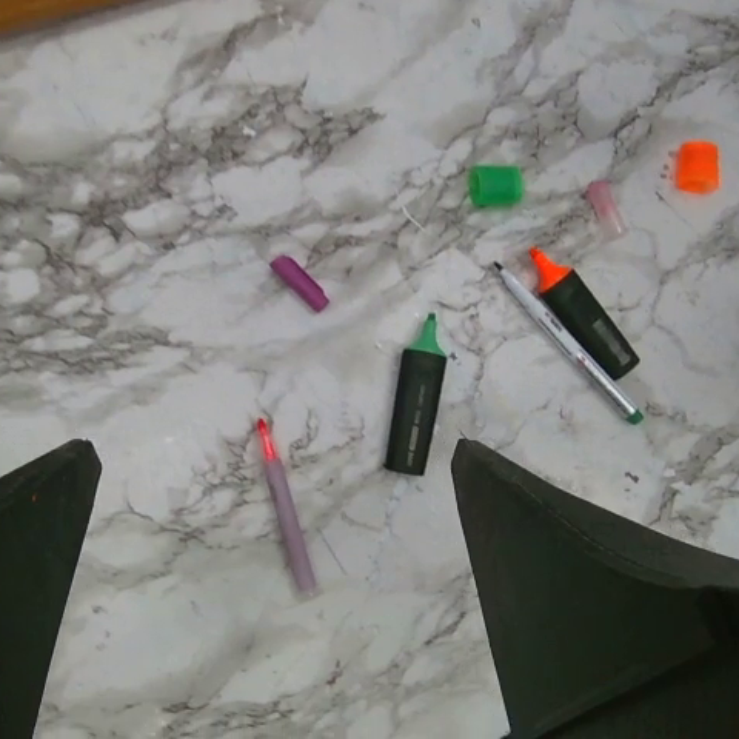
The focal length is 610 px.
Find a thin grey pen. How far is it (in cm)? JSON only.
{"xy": [567, 344], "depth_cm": 38.1}
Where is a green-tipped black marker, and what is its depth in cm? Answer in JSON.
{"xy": [416, 404], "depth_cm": 35.7}
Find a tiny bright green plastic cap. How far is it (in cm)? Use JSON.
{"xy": [496, 185], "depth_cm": 38.9}
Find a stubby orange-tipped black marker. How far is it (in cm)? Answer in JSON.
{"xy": [587, 314], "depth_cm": 37.9}
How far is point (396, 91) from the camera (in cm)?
40.8
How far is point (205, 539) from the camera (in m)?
0.346
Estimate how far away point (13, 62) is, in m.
0.382
